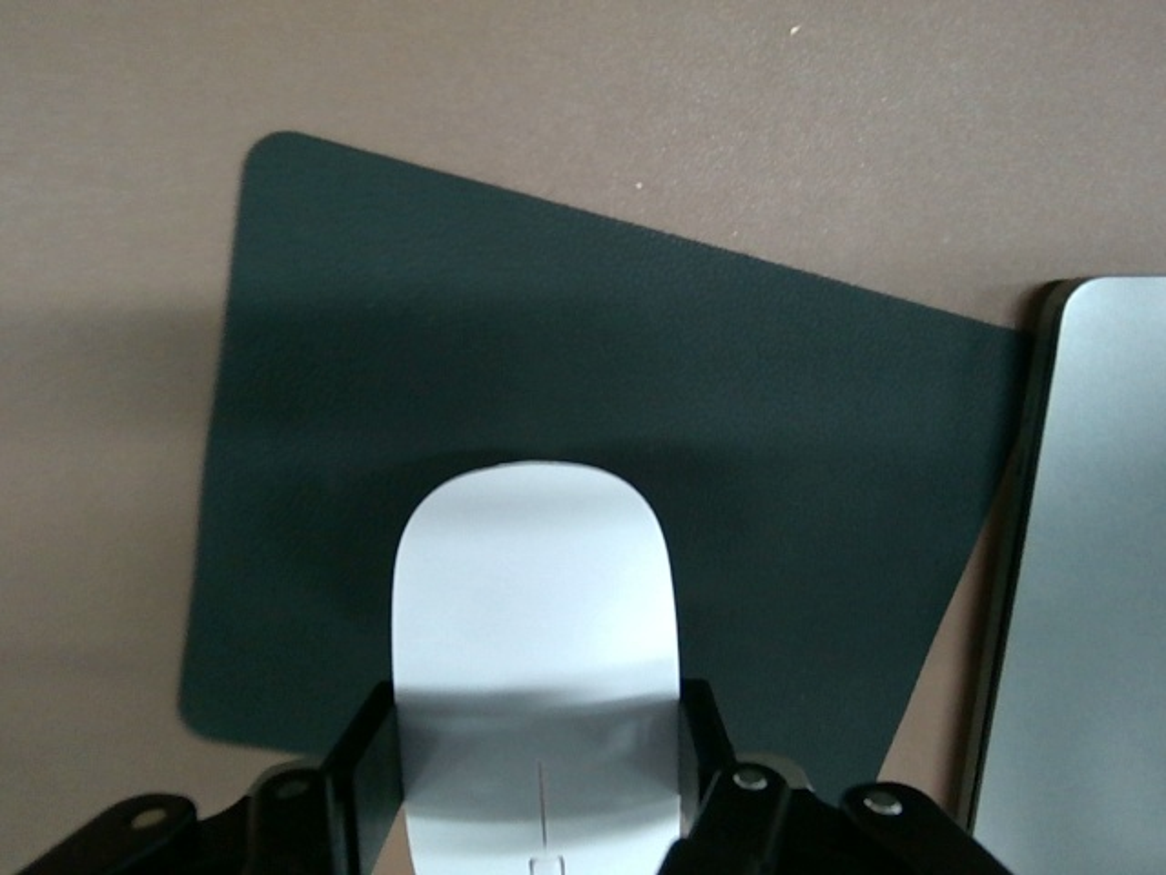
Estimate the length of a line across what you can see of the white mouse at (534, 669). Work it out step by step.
Physical size ≈ 5.9 cm
Edges: (394, 669), (678, 669)
Apparent size = 678 - 394 = 284 px
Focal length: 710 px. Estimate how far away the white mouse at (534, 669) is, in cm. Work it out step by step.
Depth = focal length * physical size / apparent size = 710 * 5.9 / 284 = 14.8 cm
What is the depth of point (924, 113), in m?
0.169
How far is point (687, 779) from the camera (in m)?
0.132
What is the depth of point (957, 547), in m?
0.200
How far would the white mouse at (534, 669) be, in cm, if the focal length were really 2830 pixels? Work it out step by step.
Depth = focal length * physical size / apparent size = 2830 * 5.9 / 284 = 58.8 cm
